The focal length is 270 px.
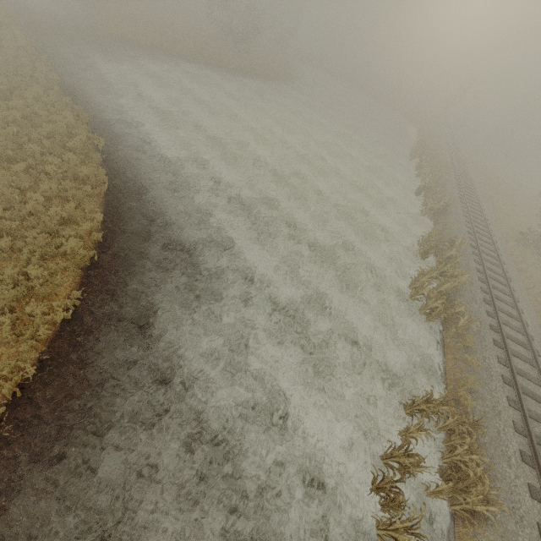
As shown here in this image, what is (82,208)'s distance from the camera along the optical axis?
35.2ft

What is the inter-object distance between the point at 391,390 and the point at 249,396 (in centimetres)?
553

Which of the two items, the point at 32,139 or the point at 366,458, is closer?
the point at 366,458

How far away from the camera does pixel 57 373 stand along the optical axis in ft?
23.2

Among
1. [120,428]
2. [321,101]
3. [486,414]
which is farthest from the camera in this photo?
[321,101]

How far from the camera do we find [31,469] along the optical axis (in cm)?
582

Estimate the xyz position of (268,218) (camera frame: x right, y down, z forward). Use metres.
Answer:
(-0.12, -2.88, 14.97)

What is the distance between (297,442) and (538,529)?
7038 millimetres

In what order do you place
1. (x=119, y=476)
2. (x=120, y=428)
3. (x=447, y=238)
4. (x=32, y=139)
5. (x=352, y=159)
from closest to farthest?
1. (x=119, y=476)
2. (x=120, y=428)
3. (x=32, y=139)
4. (x=447, y=238)
5. (x=352, y=159)

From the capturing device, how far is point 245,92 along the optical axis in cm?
2908

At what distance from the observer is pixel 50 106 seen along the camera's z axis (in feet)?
49.0

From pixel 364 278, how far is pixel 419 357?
4.41 m

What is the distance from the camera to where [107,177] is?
12367 millimetres

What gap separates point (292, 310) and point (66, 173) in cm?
1132

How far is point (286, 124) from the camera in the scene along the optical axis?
26.6 meters

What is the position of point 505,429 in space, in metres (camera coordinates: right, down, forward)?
(8.22, 5.59, 9.48)

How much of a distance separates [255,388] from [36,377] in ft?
19.1

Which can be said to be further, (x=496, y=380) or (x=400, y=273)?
(x=400, y=273)

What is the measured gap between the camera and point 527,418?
9773 millimetres

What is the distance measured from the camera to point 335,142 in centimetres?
2772

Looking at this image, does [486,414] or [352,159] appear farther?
[352,159]
